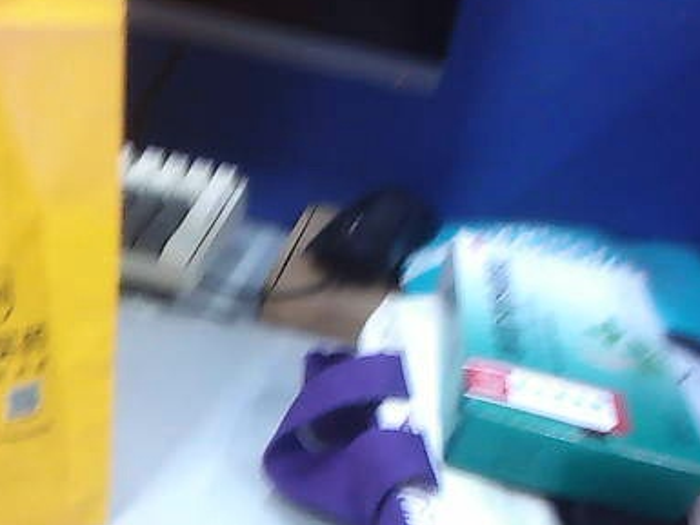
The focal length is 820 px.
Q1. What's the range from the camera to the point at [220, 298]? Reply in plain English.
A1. The distance from the camera to the point at [220, 298] is 57.4 centimetres.

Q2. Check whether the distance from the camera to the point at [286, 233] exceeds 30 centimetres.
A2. yes

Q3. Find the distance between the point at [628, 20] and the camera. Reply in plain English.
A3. The point at [628, 20] is at a depth of 60.6 centimetres.

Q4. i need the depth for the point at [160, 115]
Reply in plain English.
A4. Relative to the camera, the point at [160, 115] sits at a depth of 67.6 centimetres.

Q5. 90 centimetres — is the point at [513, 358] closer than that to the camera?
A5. yes

